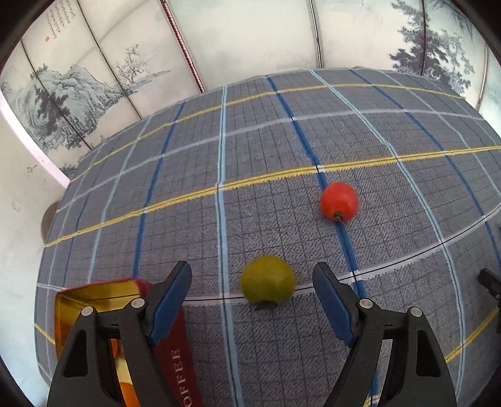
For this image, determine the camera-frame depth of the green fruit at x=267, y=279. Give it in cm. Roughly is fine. Depth: 11 cm.
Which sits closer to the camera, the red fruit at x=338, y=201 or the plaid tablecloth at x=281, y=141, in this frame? Should be the red fruit.
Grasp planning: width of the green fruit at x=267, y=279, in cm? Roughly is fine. Best guess: 4 cm.
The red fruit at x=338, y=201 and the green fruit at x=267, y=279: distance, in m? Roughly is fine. The distance is about 0.08 m.
